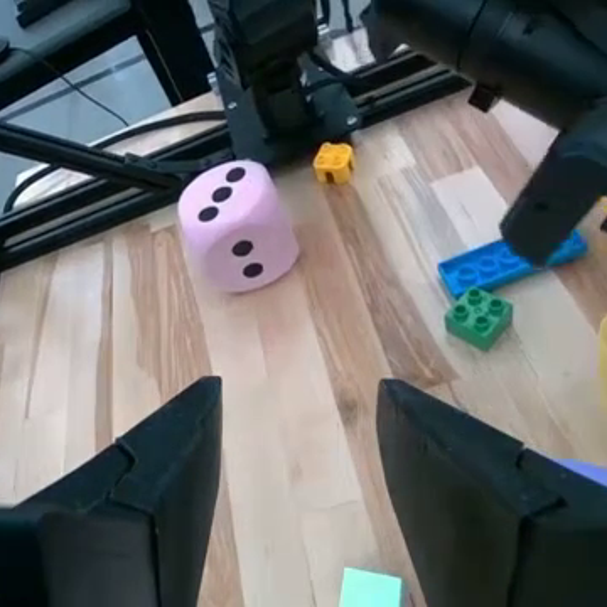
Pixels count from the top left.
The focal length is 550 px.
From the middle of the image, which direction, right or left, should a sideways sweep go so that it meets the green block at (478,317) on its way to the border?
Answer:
Right
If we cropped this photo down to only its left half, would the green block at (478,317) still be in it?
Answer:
No
